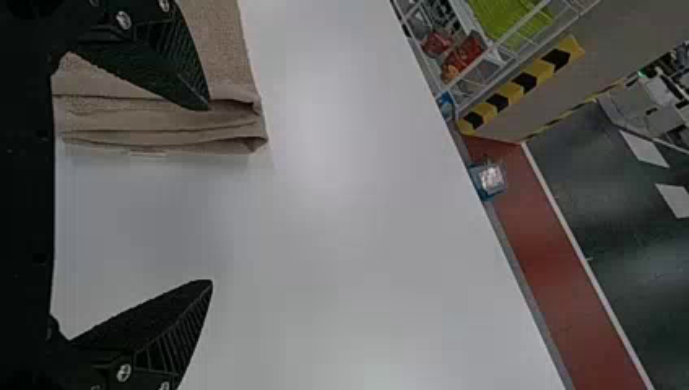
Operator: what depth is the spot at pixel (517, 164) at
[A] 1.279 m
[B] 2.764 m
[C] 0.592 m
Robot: [B]
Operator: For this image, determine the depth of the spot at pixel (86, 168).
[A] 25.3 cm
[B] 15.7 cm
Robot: [A]
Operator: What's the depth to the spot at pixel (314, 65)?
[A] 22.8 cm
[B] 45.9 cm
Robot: [B]
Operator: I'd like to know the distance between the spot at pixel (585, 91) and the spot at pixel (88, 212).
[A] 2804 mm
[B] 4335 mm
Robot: [A]
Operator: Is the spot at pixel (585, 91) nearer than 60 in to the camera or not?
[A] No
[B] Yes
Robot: [A]
